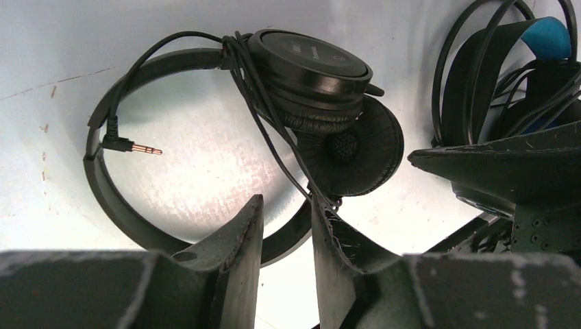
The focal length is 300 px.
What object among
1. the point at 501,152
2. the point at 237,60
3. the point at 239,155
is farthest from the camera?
the point at 239,155

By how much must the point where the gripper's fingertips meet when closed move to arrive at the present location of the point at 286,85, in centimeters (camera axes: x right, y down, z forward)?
(-0.1, -5.6, -0.9)

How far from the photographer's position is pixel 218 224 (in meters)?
0.220

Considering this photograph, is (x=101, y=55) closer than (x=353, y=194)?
Yes

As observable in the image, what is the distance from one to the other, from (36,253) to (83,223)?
0.560 ft

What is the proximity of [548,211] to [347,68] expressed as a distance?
5.67 inches

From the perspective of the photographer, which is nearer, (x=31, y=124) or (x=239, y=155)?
(x=31, y=124)

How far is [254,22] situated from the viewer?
177 mm

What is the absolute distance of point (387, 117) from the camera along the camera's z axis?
0.585 ft

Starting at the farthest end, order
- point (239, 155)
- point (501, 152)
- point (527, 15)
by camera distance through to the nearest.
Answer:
point (527, 15) > point (239, 155) > point (501, 152)

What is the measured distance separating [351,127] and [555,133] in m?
0.105

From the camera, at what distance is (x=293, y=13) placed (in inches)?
7.33

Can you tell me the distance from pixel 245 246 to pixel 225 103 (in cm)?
12.5

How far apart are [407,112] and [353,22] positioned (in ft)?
0.335

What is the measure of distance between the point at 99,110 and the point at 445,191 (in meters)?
0.358

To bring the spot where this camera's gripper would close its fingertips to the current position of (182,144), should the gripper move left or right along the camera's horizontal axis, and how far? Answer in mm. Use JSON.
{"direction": "left", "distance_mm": 67}

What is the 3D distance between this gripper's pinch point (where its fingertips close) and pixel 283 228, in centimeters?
8.7

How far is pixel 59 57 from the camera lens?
5.54 inches

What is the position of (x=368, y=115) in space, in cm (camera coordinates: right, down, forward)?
(4.6, -3.0, 17.6)

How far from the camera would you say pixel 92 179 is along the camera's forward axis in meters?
0.147

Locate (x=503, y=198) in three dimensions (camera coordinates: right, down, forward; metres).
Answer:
(0.140, 0.022, 0.194)

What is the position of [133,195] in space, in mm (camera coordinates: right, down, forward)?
(-99, 19, 182)

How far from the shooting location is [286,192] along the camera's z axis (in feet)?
0.784

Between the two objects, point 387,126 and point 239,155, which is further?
point 239,155

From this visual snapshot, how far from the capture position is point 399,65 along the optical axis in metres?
0.244

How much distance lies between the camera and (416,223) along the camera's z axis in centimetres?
35.0

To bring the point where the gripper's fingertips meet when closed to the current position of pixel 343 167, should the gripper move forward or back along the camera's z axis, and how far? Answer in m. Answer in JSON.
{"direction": "forward", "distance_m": 0.037}
